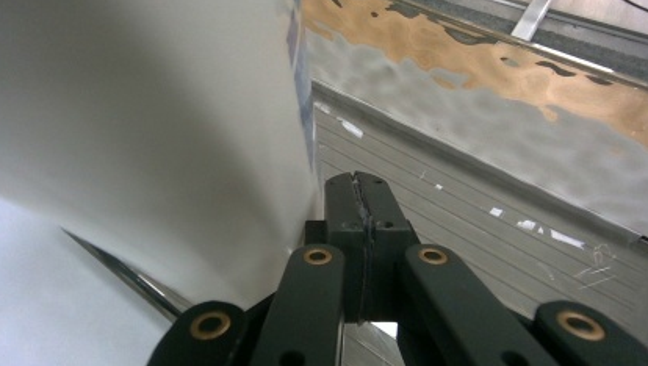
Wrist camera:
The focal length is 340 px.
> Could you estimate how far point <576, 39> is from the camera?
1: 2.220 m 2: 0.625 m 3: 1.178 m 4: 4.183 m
3: 1.178 m
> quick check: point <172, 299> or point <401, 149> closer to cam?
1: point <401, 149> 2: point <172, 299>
2: point <172, 299>
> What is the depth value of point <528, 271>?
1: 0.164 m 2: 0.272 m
1: 0.164 m
